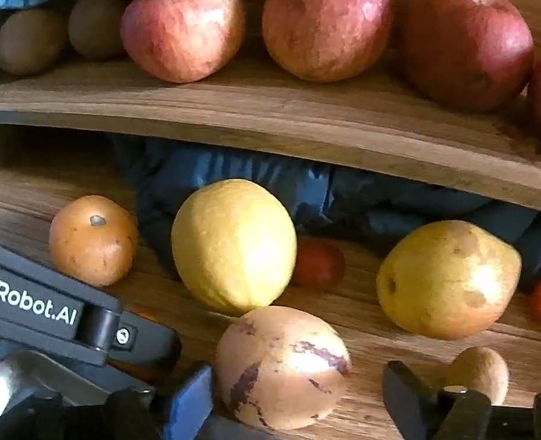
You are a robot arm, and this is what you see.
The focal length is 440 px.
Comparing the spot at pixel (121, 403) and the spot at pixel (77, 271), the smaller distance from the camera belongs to the spot at pixel (121, 403).
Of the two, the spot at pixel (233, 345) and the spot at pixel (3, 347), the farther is the spot at pixel (3, 347).
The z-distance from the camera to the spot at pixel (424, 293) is 0.16 metres.
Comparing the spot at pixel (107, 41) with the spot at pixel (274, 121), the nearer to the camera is the spot at pixel (274, 121).
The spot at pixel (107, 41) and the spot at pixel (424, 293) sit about 0.23 metres from each other.
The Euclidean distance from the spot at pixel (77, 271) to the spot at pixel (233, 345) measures 0.09 metres.
